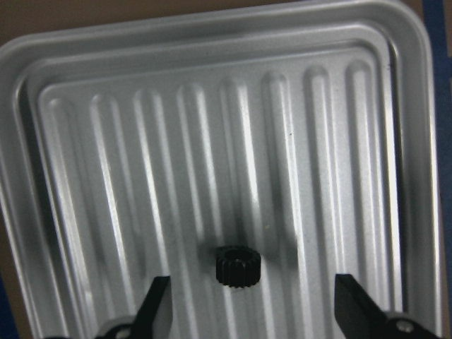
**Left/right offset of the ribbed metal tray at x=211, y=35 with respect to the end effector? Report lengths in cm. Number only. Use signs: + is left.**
+1.9

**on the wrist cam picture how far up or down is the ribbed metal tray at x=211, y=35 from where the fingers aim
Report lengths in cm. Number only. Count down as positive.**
-11.9

